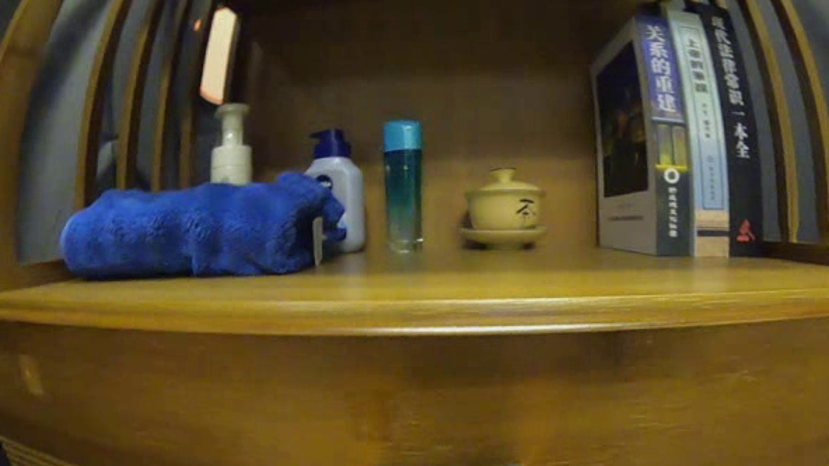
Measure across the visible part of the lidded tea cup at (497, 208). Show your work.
True size ≈ 7.4 cm
Opposite edges: (465, 208), (539, 208)
Size in the image = 539 - 465 = 74 px
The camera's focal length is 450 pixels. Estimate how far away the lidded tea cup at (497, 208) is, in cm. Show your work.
Distance from the camera = focal length * true size / size in the image = 450 * 7.4 / 74 = 45.0 cm
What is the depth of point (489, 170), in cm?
50.9
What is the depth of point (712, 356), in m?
0.141
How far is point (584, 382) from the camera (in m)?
0.145
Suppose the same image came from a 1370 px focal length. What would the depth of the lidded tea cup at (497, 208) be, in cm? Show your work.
Distance from the camera = focal length * true size / size in the image = 1370 * 7.4 / 74 = 137.0 cm
